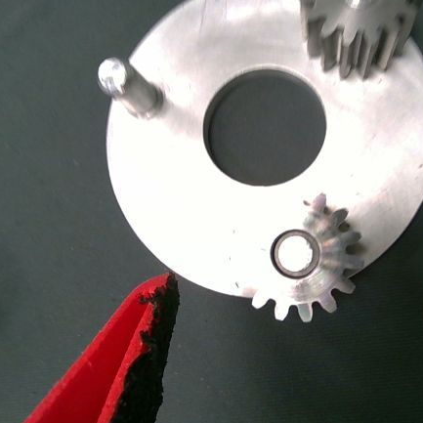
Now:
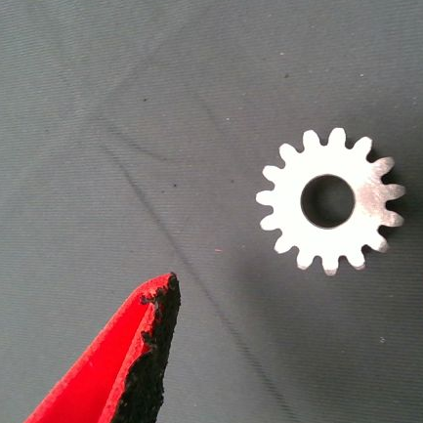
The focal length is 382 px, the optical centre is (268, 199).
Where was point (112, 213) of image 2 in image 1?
out of view
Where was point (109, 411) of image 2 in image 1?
on the gripper
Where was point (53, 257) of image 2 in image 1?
out of view
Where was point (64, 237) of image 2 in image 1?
out of view
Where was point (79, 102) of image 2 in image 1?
out of view
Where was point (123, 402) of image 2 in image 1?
on the gripper
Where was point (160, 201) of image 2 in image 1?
out of view
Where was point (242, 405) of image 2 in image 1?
out of view
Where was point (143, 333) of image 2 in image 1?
on the gripper
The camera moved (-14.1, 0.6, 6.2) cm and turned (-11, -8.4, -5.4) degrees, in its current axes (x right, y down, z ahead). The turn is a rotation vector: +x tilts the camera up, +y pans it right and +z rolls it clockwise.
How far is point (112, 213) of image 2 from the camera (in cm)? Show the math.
Match in image 1: out of view, so can't triangulate
Depth: about 15.4 cm
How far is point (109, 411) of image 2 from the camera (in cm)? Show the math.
Match in image 1: it moves with the camera, so can't triangulate
Depth: about 5.9 cm
